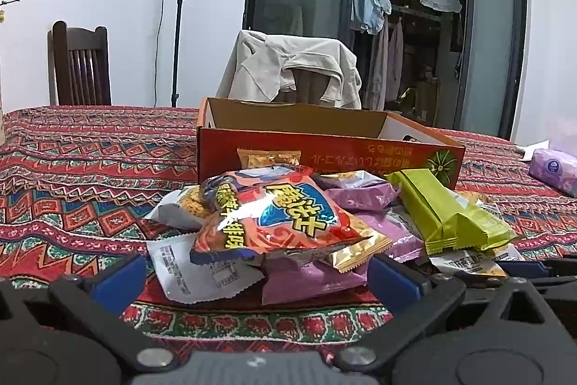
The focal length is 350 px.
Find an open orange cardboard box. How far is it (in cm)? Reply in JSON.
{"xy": [329, 144], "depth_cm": 35.5}
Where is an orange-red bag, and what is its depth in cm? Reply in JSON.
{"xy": [284, 219], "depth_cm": 20.5}
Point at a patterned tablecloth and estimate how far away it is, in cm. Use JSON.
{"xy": [28, 186], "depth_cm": 30.9}
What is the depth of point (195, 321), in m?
0.18
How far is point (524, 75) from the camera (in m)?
2.19
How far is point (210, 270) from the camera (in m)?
0.21
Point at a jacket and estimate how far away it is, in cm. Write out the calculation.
Pixel: (287, 66)
Edge pixels: (227, 65), (358, 73)
Apparent size = sqrt((358 - 227)**2 + (73 - 65)**2) = 131 px
Physical size ~ 53.2 cm
Depth = focal length * physical size / apparent size = 350 * 53.2 / 131 = 142.1 cm
